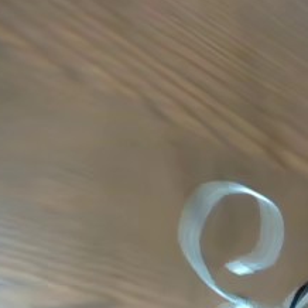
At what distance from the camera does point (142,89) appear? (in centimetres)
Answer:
About 43 centimetres.
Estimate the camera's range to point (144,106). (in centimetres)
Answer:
About 43 centimetres.
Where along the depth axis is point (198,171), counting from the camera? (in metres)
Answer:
About 0.47 metres.
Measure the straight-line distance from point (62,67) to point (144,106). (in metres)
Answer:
About 0.09 metres.
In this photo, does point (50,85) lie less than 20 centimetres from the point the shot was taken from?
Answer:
No.
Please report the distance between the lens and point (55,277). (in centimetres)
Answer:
About 40 centimetres.
